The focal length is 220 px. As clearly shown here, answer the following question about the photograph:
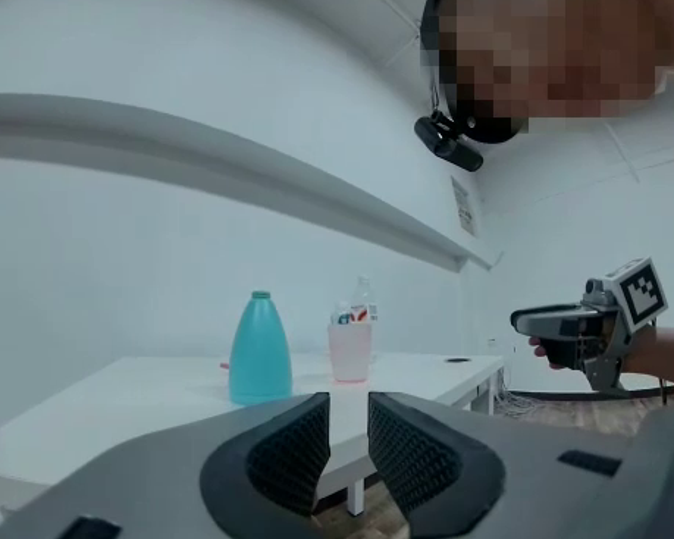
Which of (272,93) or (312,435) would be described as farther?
(272,93)

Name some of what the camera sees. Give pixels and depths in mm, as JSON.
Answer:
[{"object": "teal bottle", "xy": [260, 347], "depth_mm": 245}, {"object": "pink cup", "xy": [350, 350], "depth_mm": 340}]

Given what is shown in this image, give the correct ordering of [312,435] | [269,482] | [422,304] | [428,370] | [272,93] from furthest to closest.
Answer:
1. [422,304]
2. [272,93]
3. [428,370]
4. [312,435]
5. [269,482]

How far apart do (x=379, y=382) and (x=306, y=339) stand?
1.793ft

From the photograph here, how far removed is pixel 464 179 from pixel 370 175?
1.62 m

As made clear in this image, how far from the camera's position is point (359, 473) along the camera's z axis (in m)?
0.18

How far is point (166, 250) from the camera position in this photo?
2.021ft

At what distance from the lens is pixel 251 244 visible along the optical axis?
79.6 cm

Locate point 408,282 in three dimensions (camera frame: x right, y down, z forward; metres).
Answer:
(0.440, 0.078, 1.316)

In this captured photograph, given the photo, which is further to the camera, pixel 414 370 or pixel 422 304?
pixel 422 304

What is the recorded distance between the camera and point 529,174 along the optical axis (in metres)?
1.89

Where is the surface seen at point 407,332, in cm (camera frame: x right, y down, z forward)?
(40.8, 36.4, 121.4)

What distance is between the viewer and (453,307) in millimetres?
1616

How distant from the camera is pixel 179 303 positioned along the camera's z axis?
60.6 centimetres

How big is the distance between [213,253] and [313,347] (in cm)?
51.0

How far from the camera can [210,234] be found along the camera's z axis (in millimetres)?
714

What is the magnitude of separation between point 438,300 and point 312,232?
3.475 feet

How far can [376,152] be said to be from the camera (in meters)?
1.16
